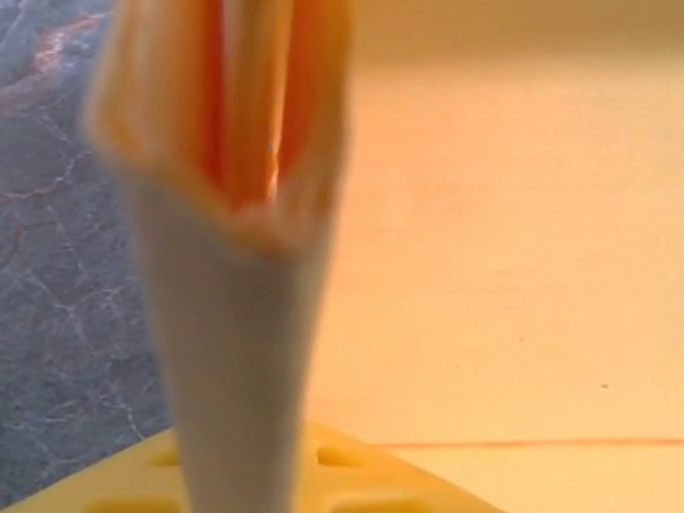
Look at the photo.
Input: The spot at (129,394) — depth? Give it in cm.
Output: 14.8 cm
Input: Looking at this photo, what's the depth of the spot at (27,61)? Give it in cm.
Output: 18.5 cm
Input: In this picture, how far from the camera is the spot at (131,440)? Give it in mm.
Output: 143 mm
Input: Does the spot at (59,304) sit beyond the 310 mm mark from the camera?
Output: no
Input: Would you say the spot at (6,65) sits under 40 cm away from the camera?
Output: yes
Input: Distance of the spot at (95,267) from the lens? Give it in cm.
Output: 16.0 cm
